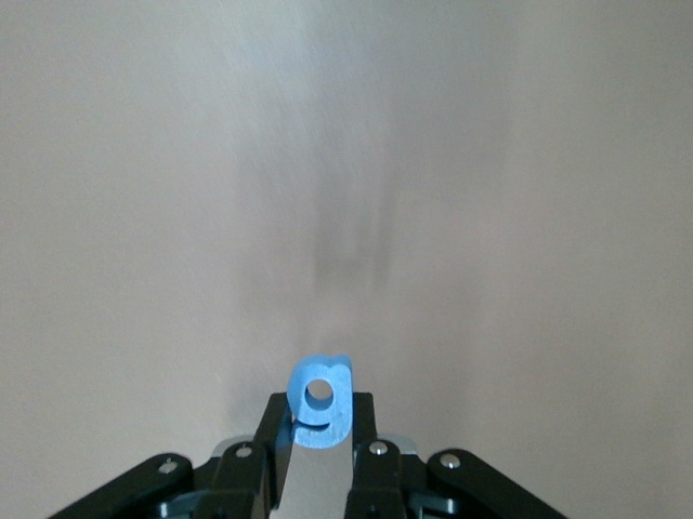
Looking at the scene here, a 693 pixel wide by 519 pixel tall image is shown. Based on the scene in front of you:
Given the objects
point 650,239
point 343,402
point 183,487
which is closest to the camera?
point 183,487

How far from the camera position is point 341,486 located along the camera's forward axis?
0.810 ft

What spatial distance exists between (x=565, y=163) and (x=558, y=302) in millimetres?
78

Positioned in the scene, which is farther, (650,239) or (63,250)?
(650,239)

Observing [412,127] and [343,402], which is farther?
[412,127]

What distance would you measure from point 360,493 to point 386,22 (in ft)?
0.704

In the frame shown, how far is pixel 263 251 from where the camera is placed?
0.742ft

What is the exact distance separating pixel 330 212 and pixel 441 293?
0.251ft

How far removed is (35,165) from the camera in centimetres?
21.3

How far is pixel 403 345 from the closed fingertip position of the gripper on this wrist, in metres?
0.086

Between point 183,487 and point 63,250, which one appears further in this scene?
point 63,250

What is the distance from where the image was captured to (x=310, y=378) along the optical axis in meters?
0.146

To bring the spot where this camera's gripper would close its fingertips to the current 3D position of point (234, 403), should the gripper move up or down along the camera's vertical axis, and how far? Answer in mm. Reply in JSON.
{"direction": "down", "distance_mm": 21}

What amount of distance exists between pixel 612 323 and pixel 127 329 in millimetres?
276

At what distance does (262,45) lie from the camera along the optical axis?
8.37 inches

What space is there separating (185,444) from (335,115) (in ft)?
0.662

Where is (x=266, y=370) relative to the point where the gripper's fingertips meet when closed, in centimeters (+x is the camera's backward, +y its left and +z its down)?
(-7.1, 3.5, 0.1)

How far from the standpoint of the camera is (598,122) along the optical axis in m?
0.229

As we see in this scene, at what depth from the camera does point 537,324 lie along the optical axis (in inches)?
9.51

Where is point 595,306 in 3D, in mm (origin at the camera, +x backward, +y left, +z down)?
(-242, -143, 26)

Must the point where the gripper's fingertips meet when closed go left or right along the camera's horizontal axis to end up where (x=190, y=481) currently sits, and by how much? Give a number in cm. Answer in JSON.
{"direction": "left", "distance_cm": 3.1}

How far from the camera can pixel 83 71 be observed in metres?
0.209

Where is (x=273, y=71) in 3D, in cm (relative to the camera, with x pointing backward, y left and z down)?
(-21.5, 3.9, -9.8)

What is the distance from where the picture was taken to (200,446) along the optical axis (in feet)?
0.780

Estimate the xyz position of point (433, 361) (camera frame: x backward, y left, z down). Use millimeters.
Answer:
(-240, -49, 58)

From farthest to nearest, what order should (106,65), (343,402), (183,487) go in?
(106,65), (343,402), (183,487)

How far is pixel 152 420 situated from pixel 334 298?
0.123 metres
